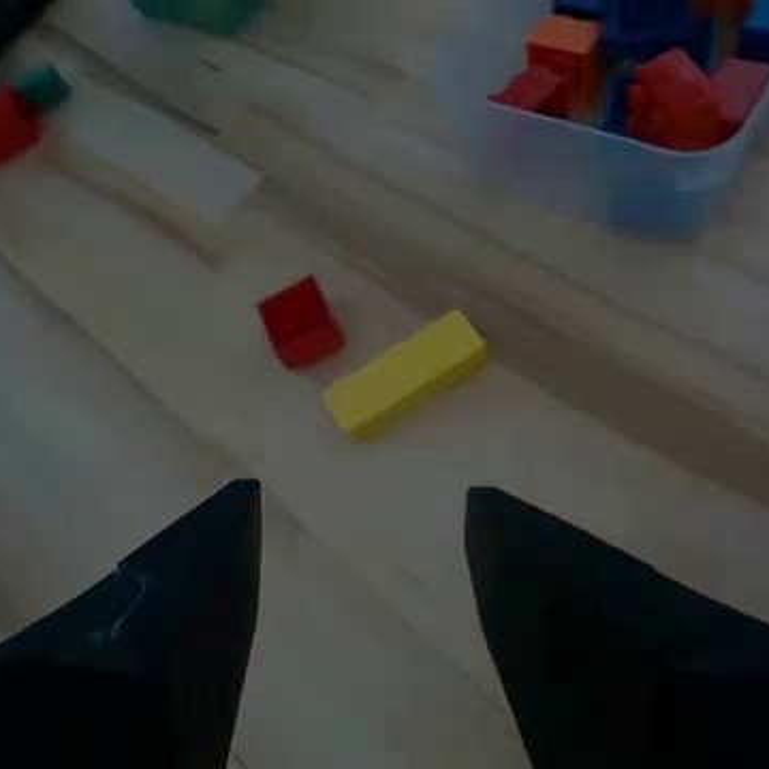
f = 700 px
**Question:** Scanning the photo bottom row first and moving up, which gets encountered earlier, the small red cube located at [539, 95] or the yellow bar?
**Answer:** the yellow bar

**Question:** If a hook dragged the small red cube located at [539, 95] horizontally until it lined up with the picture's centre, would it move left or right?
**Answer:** left

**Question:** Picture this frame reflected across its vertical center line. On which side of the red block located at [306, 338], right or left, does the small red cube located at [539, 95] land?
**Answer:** left

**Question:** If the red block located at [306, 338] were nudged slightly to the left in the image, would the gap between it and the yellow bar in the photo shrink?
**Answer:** no

